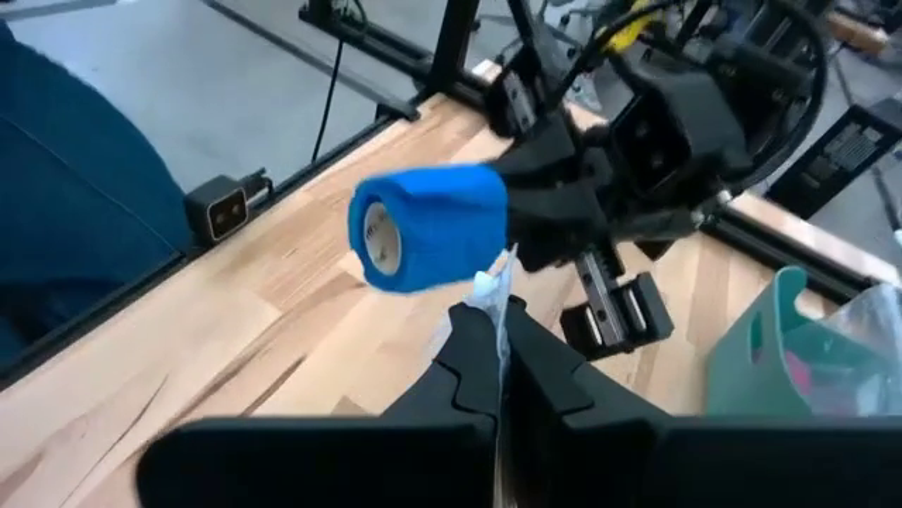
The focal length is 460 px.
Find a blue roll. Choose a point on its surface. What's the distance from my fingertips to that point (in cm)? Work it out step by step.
Where the fingertips would meet: pixel (492, 327), depth ≈ 10.9 cm
Blue roll: pixel (427, 213), depth ≈ 17.6 cm
Forward = object depth - fingertip depth = 17.6 - 10.9 = 6.7 cm
Right of the fingertips ≈ -1.9 cm
Down from the fingertips ≈ -3.2 cm
Distance = √(forward² + right² + down²) = √(6.7² + (-1.9)² + (-3.2)²) = 7.7 cm
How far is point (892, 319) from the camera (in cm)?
35.3
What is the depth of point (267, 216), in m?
0.469
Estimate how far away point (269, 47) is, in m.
2.166
